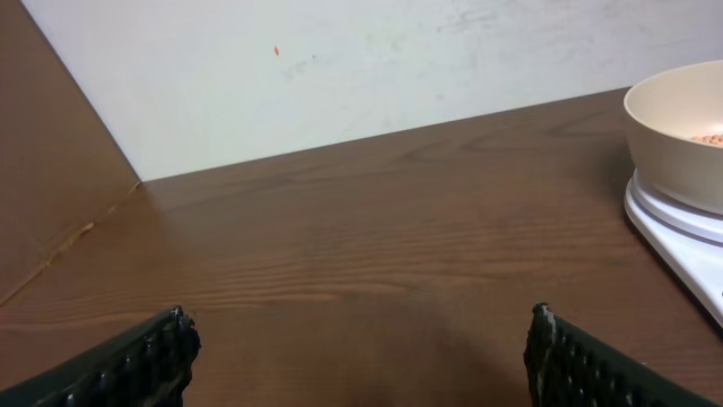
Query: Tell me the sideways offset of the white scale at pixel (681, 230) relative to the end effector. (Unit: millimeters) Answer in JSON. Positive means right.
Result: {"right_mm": 233}
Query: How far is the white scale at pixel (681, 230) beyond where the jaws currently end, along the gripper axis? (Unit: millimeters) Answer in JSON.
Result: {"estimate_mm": 161}
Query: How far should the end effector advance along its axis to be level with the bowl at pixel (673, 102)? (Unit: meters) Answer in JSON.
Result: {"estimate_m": 0.256}
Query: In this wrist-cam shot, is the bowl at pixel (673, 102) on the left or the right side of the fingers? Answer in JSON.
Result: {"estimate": "right"}
